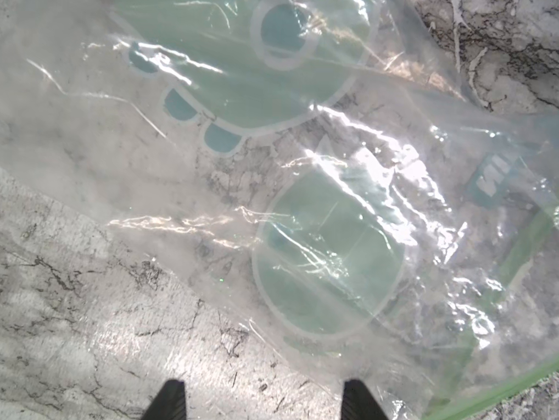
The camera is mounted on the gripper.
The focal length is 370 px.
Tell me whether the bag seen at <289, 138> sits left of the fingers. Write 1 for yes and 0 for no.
0
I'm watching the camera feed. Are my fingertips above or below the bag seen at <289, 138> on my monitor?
below
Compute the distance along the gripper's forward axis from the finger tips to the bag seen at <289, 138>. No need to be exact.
16 centimetres
